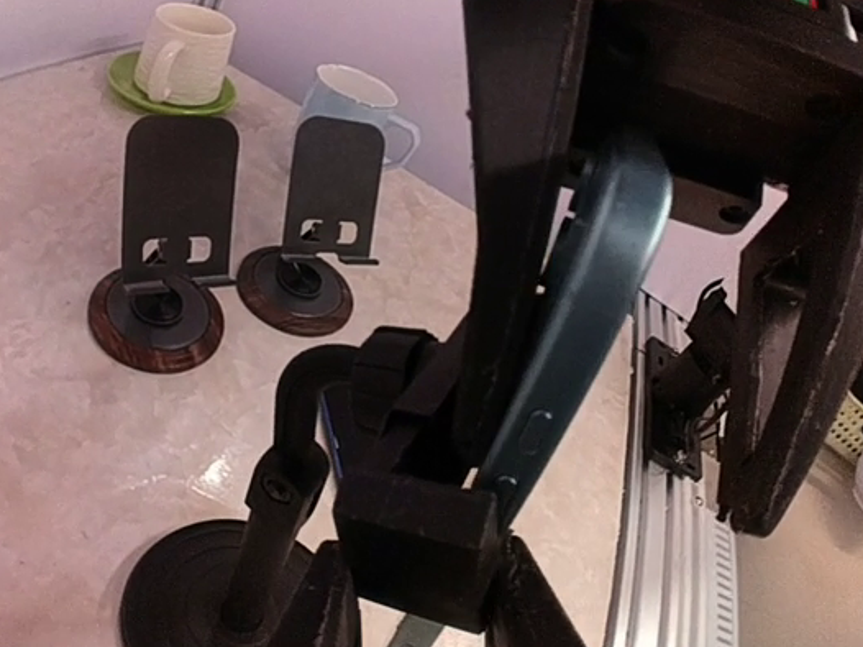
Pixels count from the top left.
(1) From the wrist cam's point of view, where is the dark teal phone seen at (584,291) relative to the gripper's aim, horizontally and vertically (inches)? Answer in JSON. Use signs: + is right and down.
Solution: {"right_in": 0.9, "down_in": -2.0}
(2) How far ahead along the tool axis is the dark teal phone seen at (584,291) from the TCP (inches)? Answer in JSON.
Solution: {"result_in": 0.2}
